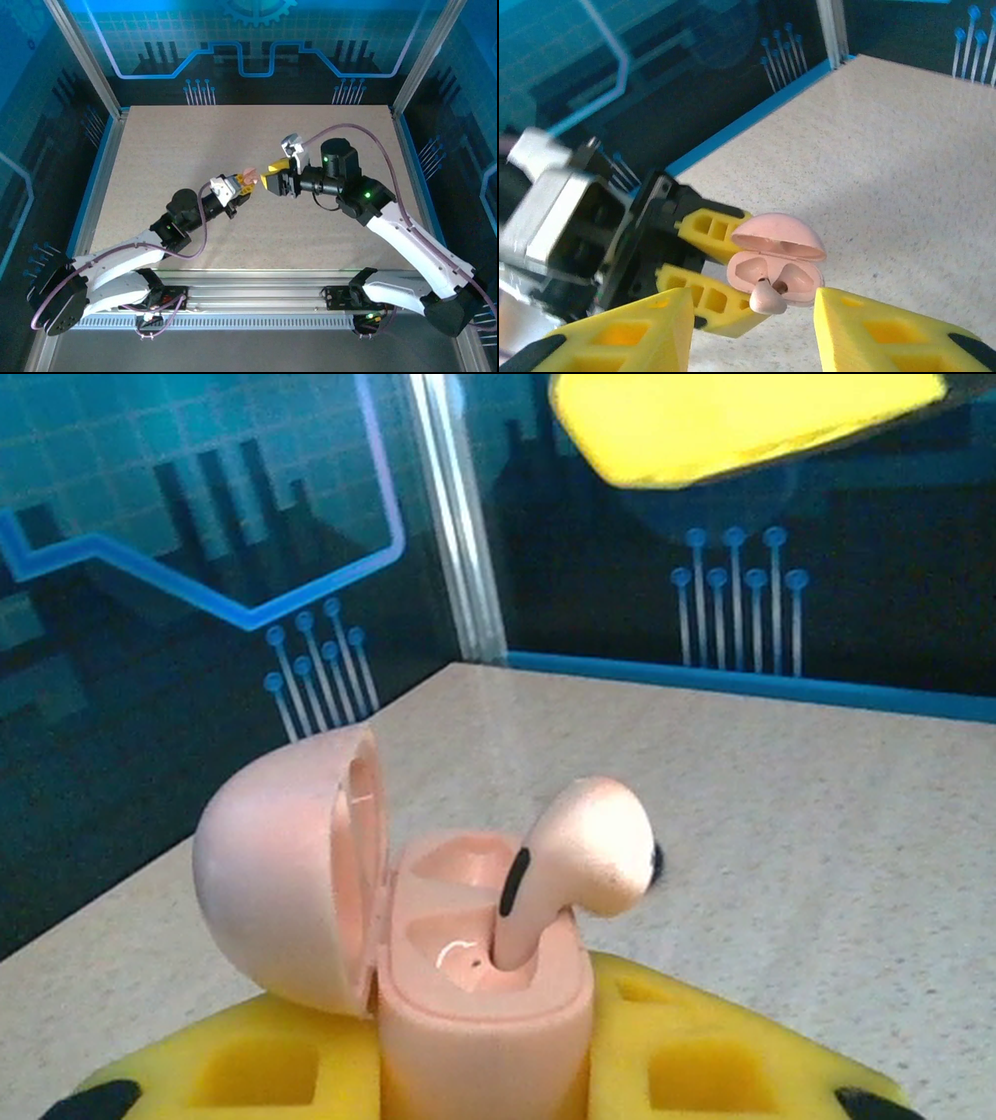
depth at the pale pink charging case at (484, 1037) = 0.062 meters
depth of point (983, 704) = 0.638 meters
point (92, 937) camera depth = 0.560 meters
camera range to point (376, 555) = 0.797 meters
depth at point (628, 509) = 0.749 meters
greater camera distance (point (595, 838), point (163, 827)) = point (163, 827)
